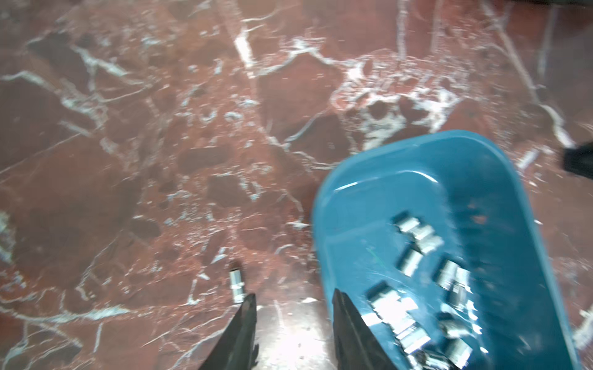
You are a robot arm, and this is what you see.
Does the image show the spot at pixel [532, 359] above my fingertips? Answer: no
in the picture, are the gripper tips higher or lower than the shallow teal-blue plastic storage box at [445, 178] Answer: lower
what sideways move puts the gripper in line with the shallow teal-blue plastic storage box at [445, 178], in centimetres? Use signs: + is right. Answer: 15.0
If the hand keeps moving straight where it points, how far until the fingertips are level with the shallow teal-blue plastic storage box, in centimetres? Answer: 12.7
